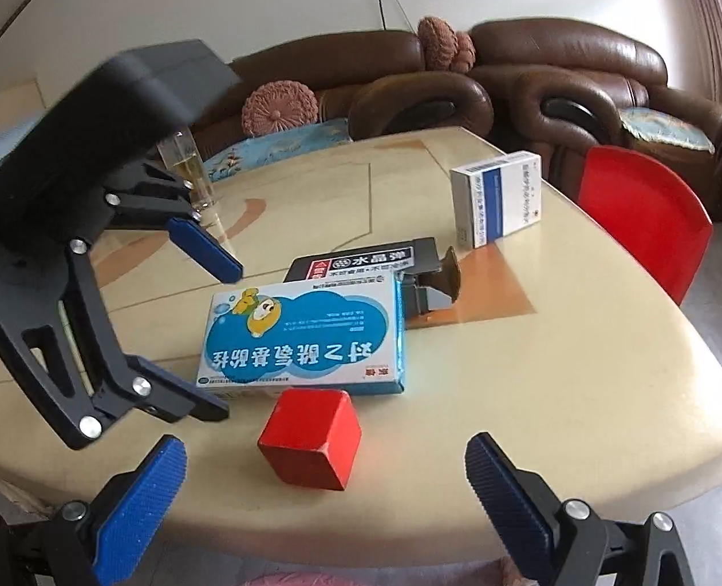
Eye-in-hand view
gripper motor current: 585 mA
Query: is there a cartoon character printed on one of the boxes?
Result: yes, a yellow one
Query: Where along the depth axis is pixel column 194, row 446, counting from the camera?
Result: Close to 16.1 cm.
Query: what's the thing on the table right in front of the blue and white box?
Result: a red block
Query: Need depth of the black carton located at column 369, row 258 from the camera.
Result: About 23.0 cm.
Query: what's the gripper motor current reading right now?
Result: 585 mA
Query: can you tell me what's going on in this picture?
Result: black gripper fingers with blue pads are around a cream table holding a red block and a few boxes, with brown sofas in the background.
